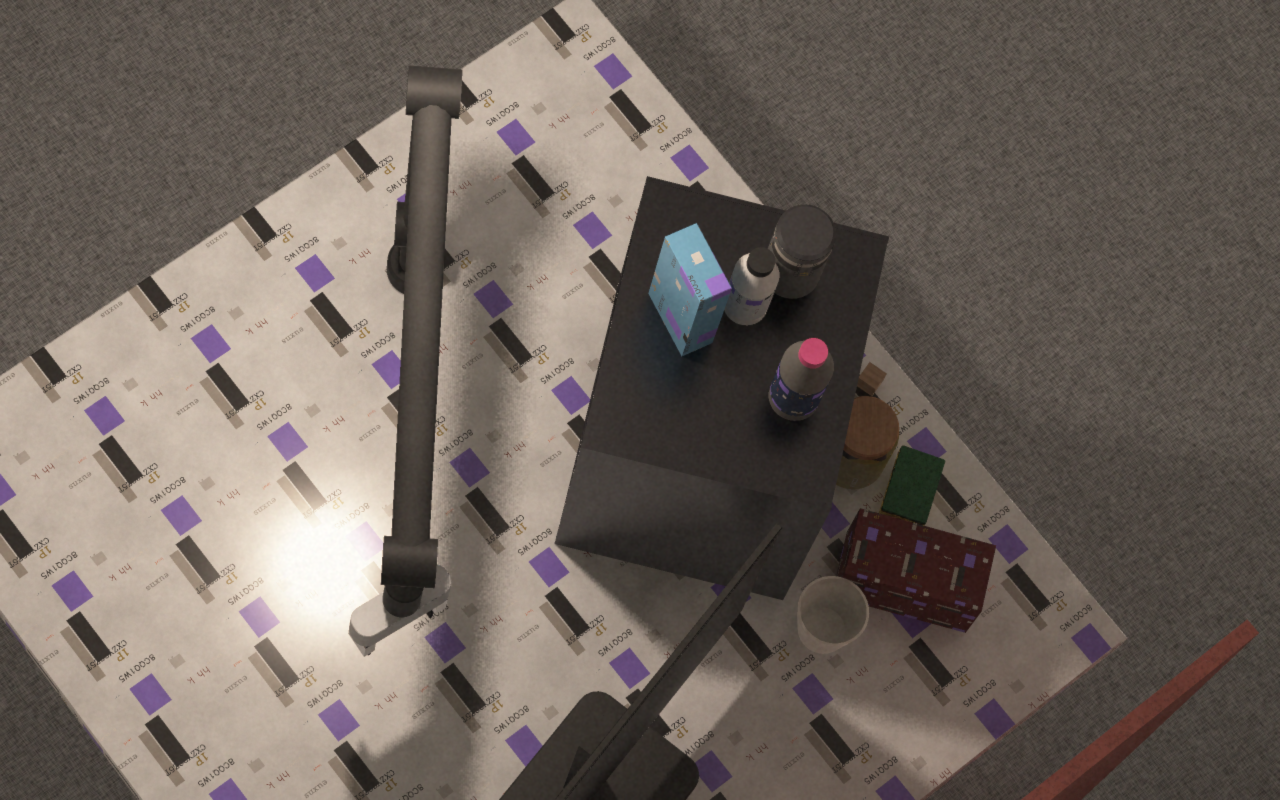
Question: what is distance of the box at (917,569) to the camera
Options: 9.51 m | 3.78 m | 6.00 m
Answer: 3.78 m

Question: please estimate depth for the bottle at (752,286)
Options: 6.64 m | 12.67 m | 1.83 m | 3.48 m
Answer: 3.48 m

Question: What distance separates the block at (871,378) from the camera?
Options: 16.12 m | 1.94 m | 7.96 m | 3.93 m
Answer: 3.93 m

Question: which one is more distant the spot at pixel (960,597) or the spot at pixel (241,187)
Options: the spot at pixel (241,187) | the spot at pixel (960,597)
Answer: the spot at pixel (241,187)

Question: Find the distance between the spot at pixel (618,378) and the camera.
Options: 1.19 m | 3.54 m | 2.46 m | 1.71 m
Answer: 3.54 m

Question: In this picture, how far from the camera is the spot at pixel (1032,466)?
Options: 4.59 m | 7.10 m
Answer: 4.59 m

Question: I'm trying to tell which is farther from the camera, the spot at pixel (253,135) or the spot at pixel (555,774).
Options: the spot at pixel (253,135) | the spot at pixel (555,774)
Answer: the spot at pixel (253,135)

Question: Along the viewing direction, how far away is the spot at pixel (965,549)?
Options: 3.79 m | 5.95 m
Answer: 3.79 m

